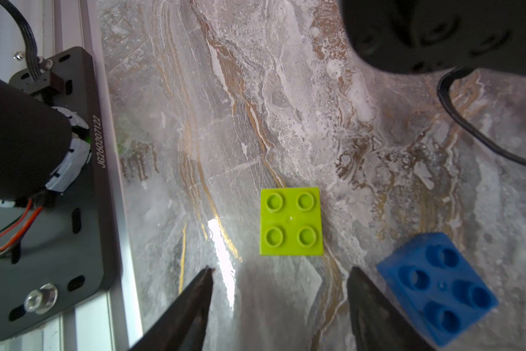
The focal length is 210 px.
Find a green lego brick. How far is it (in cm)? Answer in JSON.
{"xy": [290, 208], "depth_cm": 11.0}
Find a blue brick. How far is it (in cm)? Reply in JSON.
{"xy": [444, 297], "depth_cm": 9.0}
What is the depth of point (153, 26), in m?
0.20
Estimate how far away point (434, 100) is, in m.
0.14
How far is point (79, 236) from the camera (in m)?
0.13
